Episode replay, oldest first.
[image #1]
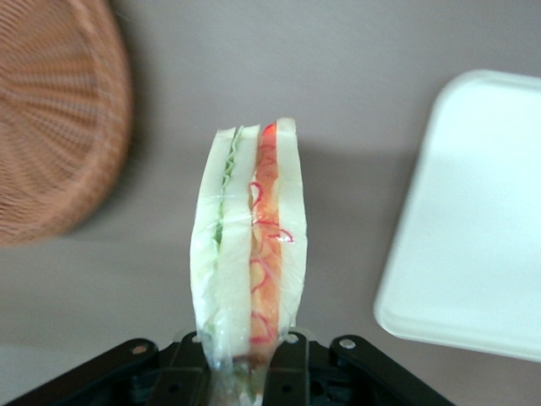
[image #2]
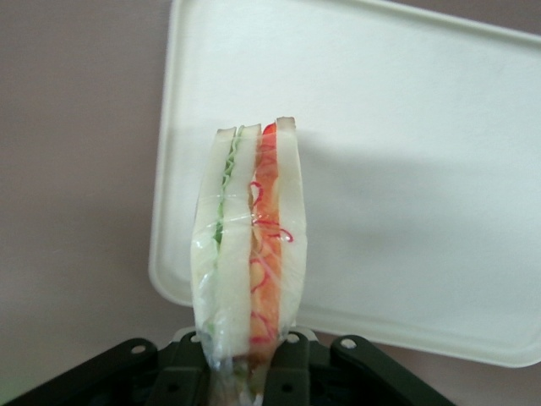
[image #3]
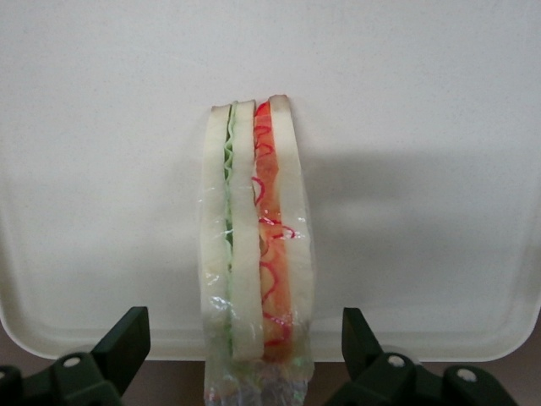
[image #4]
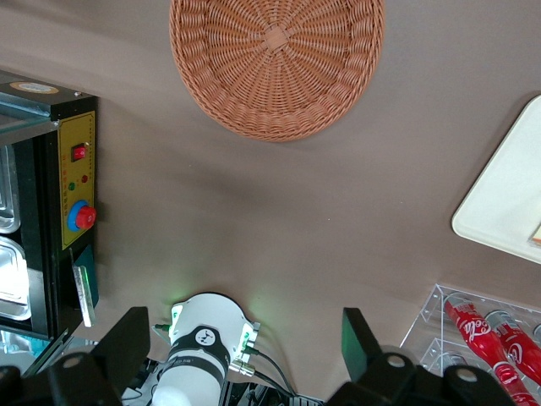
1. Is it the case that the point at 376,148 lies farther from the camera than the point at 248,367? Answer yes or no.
No
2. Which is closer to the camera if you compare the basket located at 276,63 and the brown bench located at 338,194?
basket
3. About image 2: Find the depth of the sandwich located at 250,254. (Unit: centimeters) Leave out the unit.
13.1
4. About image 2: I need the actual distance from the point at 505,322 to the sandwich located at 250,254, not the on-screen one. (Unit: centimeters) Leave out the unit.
29.9
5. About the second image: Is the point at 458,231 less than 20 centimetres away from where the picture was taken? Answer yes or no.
No
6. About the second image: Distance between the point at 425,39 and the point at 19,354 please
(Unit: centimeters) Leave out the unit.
47.9
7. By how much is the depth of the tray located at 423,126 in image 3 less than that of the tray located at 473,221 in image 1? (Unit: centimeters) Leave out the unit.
11.2
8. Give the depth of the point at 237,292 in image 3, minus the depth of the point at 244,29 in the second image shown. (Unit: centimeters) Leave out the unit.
-9.7
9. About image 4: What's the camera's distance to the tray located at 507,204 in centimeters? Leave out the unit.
57.6
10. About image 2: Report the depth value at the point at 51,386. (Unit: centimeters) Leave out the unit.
9.3
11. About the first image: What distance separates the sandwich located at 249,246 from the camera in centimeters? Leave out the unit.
13.1
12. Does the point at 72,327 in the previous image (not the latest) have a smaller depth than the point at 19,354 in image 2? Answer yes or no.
Yes
